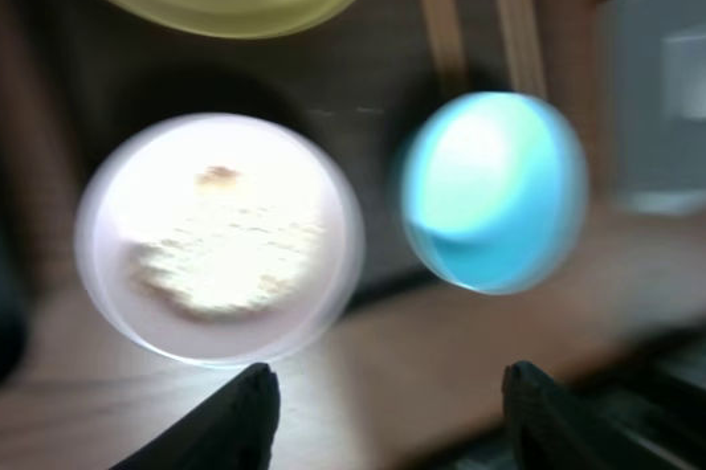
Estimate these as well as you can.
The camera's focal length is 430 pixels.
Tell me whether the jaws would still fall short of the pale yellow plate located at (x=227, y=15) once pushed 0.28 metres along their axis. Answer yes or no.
No
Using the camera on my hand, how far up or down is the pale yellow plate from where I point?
Up: 0.076 metres
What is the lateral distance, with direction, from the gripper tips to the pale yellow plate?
Left: 0.082 metres
